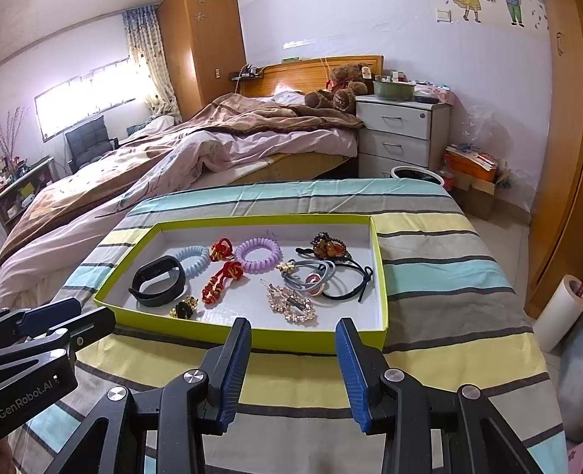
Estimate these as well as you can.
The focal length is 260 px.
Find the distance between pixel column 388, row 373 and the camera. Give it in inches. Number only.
2.9
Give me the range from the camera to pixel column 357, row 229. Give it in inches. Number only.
11.3
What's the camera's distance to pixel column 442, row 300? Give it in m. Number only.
0.208
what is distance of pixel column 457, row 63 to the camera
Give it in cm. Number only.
103.3
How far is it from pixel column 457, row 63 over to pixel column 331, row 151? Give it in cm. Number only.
97.8
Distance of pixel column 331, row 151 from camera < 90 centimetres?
no
